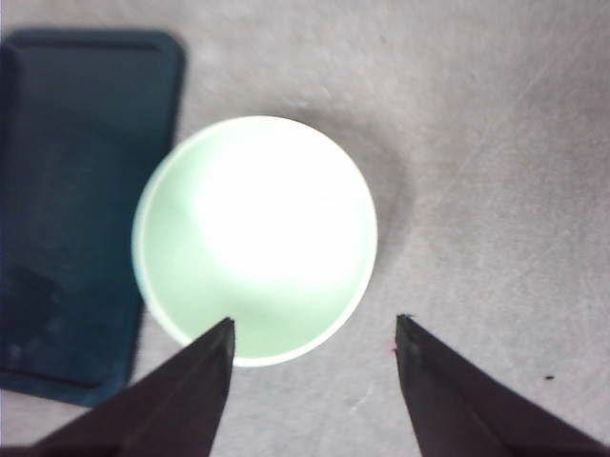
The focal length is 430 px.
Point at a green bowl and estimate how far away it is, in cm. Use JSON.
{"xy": [254, 224], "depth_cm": 29.5}
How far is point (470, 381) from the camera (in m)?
0.087
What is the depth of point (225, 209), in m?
0.298
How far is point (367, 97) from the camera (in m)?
0.289
